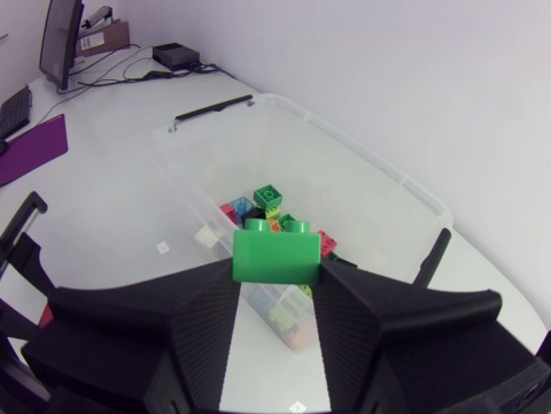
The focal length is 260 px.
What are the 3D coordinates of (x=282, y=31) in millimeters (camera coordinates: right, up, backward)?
(18, 459, -576)

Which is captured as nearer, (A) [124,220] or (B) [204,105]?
(A) [124,220]

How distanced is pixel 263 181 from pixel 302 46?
398 mm

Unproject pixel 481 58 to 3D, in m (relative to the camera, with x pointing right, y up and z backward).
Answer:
(0.354, 0.249, -0.286)

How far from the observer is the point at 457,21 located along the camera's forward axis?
0.282 metres

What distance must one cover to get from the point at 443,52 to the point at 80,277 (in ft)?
2.295

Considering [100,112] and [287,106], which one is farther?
[100,112]

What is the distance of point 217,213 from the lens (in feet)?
0.609

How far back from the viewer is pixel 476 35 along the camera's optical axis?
269 millimetres

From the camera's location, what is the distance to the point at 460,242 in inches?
17.26

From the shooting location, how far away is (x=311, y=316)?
0.479 feet

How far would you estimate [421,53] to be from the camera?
0.370 m

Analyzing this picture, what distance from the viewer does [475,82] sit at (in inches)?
12.54

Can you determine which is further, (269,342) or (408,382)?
(269,342)

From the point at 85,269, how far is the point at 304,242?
1.199ft

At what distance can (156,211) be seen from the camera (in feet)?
1.299

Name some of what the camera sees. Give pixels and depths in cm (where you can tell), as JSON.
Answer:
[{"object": "clear container", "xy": [324, 173]}, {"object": "green brick", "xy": [276, 257], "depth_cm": 9.4}]

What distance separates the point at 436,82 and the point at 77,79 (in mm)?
1203
